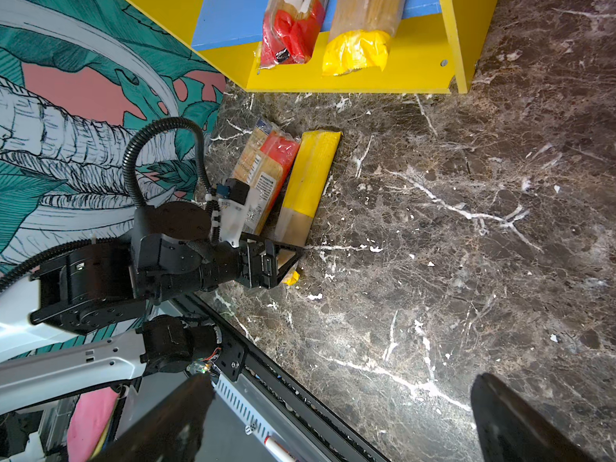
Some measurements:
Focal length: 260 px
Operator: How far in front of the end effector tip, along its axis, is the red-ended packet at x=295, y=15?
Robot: 32 cm ahead.
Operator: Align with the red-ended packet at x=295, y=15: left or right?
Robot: The red-ended packet at x=295, y=15? left.
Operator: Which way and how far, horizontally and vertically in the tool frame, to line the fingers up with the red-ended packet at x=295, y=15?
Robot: Move the gripper 6 cm to the left and 17 cm up.
